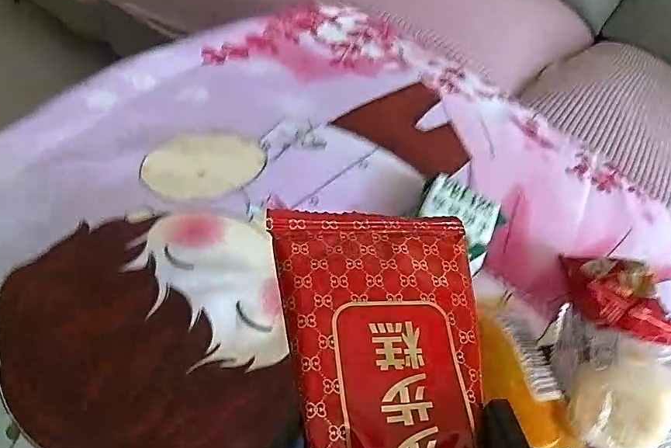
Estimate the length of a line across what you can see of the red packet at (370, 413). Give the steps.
Physical size ≈ 4.3 cm
Endpoints: (303, 420), (480, 404)
Size in pixels = √((480 - 303)² + (420 - 404)²) = 178 px
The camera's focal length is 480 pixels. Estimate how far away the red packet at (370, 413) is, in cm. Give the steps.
Distance = focal length × physical size / size in pixels = 480 × 4.3 / 178 = 11.6 cm
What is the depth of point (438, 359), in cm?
11.8
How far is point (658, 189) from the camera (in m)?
0.412
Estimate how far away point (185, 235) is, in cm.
21.2
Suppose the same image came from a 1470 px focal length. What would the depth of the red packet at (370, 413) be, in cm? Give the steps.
Distance = focal length × physical size / size in pixels = 1470 × 4.3 / 178 = 35.5 cm
